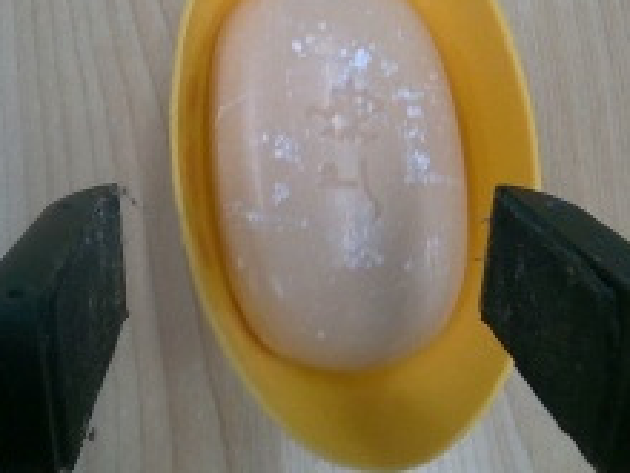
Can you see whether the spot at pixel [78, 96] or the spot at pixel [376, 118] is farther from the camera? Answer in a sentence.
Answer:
The spot at pixel [78, 96] is more distant.
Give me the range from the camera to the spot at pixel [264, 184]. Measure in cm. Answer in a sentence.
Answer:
It's 12.2 centimeters away.
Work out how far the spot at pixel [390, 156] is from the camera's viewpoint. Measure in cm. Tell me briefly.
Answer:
Around 12.6 centimeters.
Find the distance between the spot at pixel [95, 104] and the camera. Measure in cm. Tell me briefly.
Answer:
Around 17.2 centimeters.
